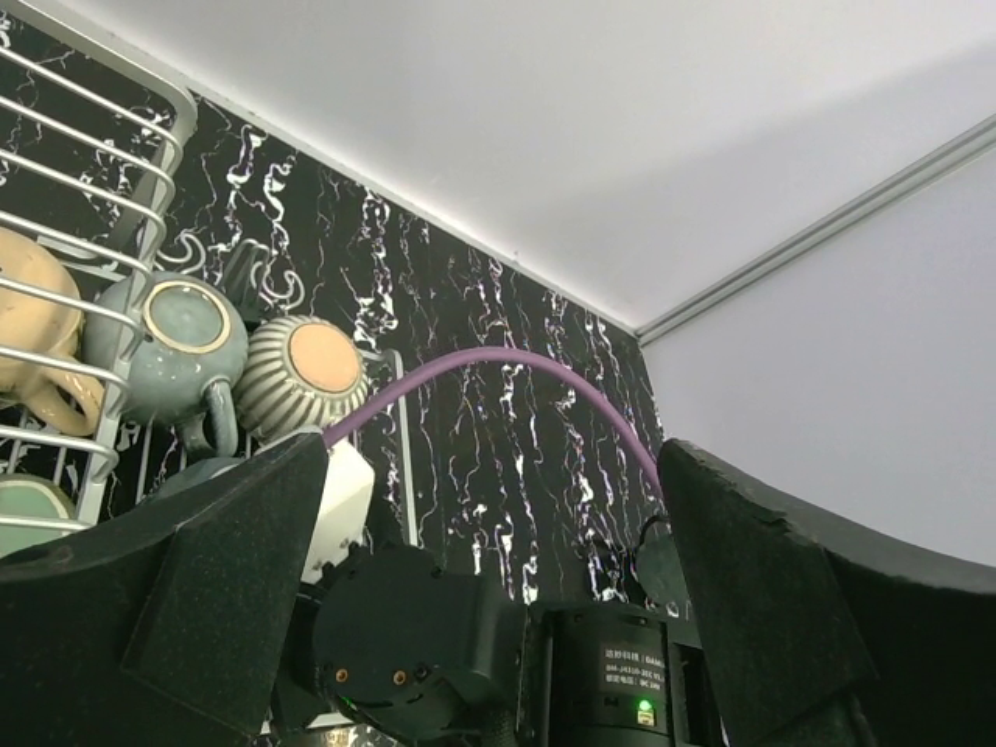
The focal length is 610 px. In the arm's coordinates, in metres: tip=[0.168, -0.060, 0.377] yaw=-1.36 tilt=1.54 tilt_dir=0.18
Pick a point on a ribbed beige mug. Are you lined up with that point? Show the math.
Ribbed beige mug: at (304, 374)
Going straight down, the gripper lands at: (85, 686)
Error right in the image ≈ 0.040 m
Error up in the image ≈ 0.193 m
Image right, in the arm's axes = (cos(yaw), sin(yaw)) = (cos(-1.36), sin(-1.36)) = (0.209, -0.978)
Image up, in the arm's axes = (-sin(yaw), cos(yaw)) = (0.978, 0.209)
Move = error right * image right + error up * image up = 0.040 * (0.209, -0.978) + 0.193 * (0.978, 0.209) = (0.197, 0.001) m
Target = tip + move = (0.168, -0.060) + (0.197, 0.001) = (0.365, -0.059) m
Distance to move = sqrt(0.197^2 + 0.001^2) = 0.197 m
Lined up (within 0.02 m)? 0.197 >= 0.02, so no
